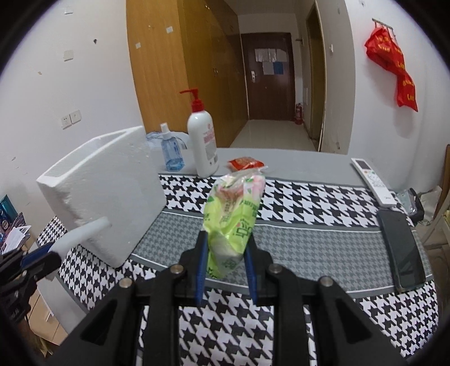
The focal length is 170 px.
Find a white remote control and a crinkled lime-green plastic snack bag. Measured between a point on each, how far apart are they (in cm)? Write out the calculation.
White remote control: at (371, 180), depth: about 28.3 cm
Crinkled lime-green plastic snack bag: at (234, 216), depth: about 11.1 cm
Gap across the image: about 32.3 cm
Depth gap = 28.3 - 11.1 = 17.2 cm
Distance = sqrt(gap across the image^2 + depth gap^2) = sqrt(32.3^2 + 17.2^2) = 36.6 cm
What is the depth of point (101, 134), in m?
1.061
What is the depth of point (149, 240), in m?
0.258
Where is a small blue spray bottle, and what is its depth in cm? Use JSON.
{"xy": [170, 153], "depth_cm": 41.9}
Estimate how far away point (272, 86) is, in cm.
301.8
